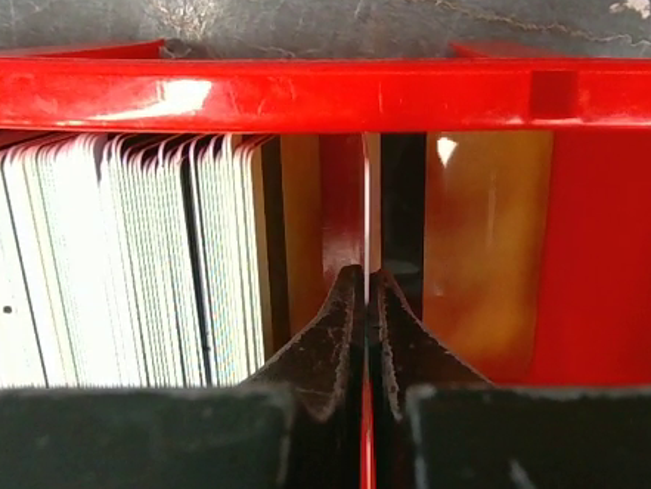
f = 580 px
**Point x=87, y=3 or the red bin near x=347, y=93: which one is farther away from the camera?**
Point x=87, y=3.

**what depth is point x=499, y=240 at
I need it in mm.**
Approx. 169 mm.

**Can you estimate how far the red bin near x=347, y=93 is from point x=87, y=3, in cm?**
Approx. 11.2 cm.

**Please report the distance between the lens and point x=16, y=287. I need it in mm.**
Approx. 127 mm.

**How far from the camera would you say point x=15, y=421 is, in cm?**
Approx. 3.5 cm.

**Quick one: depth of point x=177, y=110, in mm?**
Approx. 84 mm.

